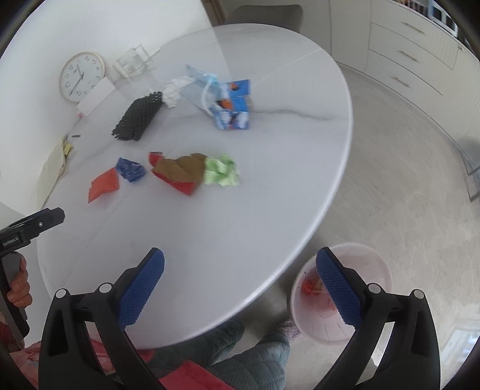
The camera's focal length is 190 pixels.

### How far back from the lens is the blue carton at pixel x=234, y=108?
23.8 centimeters

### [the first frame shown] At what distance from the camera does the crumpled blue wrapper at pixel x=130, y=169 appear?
26.9 centimeters

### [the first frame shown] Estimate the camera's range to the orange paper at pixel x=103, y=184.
28.0 centimeters

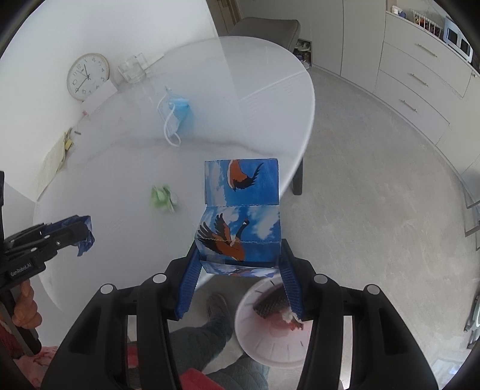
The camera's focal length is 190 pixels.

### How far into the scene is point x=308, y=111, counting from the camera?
29.1 centimeters

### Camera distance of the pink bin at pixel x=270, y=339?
41.7 centimeters

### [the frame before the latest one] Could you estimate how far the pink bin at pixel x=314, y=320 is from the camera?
40.0 centimeters

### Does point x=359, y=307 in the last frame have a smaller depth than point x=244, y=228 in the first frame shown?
yes

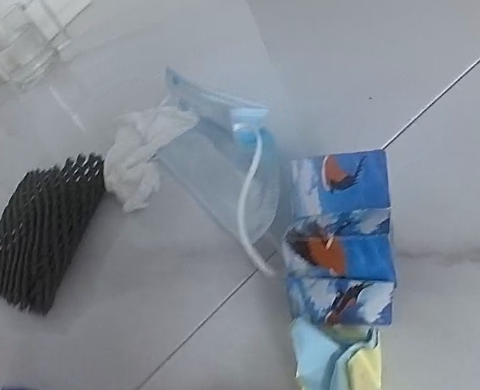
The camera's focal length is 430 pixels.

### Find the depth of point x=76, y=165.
32.5 centimeters

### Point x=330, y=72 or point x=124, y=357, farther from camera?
point x=330, y=72

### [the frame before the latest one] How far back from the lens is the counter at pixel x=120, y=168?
33.9 centimeters

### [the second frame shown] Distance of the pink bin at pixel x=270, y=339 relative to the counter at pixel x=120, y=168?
59.6 centimeters

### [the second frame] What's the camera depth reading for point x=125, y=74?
51.6 centimeters

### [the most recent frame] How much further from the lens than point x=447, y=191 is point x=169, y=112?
9.8 centimeters

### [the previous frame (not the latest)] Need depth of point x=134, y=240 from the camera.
25.4 centimeters

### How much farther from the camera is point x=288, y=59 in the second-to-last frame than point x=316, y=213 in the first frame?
20.9 centimeters

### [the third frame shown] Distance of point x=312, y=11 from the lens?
41.6 centimeters

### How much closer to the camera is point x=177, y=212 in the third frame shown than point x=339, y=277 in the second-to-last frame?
48.4 centimeters

